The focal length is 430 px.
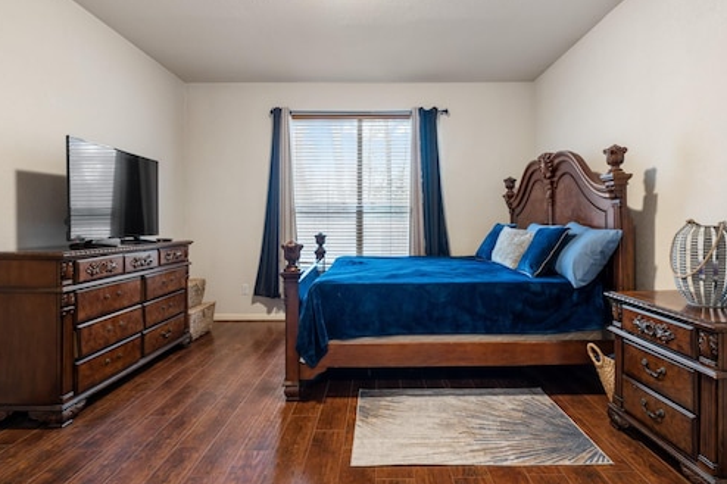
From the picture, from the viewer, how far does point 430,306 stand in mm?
2673

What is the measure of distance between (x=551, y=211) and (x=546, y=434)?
6.86 ft

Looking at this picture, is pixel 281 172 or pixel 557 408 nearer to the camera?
pixel 557 408

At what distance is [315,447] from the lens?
214 cm

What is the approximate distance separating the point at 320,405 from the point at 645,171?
8.49 ft

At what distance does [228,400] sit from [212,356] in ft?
3.25

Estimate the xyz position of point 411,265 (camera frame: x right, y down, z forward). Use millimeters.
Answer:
(401, 192, 3585)

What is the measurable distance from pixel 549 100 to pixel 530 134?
19.6 inches

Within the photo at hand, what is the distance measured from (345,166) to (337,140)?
1.01ft

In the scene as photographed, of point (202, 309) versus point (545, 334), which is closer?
point (545, 334)

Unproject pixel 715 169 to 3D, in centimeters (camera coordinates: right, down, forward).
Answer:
(184, -38, 218)

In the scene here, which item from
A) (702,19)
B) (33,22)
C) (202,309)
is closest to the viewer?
(702,19)

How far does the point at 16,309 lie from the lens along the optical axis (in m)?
2.41

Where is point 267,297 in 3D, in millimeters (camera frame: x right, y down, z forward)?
(-1066, 616, 4869)

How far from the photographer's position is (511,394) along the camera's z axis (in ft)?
8.98

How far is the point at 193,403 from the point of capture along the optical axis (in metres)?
2.70

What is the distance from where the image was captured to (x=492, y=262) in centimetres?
379

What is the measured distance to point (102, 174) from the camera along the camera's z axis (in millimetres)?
3010

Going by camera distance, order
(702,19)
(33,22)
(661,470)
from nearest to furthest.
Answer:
1. (661,470)
2. (702,19)
3. (33,22)

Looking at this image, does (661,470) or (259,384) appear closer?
(661,470)

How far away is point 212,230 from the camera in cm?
490

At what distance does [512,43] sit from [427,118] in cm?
124

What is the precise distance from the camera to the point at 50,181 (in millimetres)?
2940
